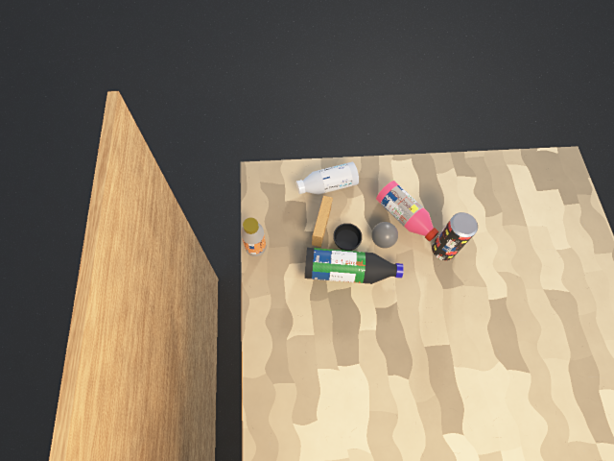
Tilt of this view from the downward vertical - 25 degrees
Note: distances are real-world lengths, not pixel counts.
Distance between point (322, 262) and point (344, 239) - 4.3 inches
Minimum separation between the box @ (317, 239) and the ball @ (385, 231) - 3.9 inches
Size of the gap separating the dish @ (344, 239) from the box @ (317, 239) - 0.8 inches
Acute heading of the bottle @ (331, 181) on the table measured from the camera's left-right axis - 17 degrees
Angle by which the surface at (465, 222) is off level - 0 degrees
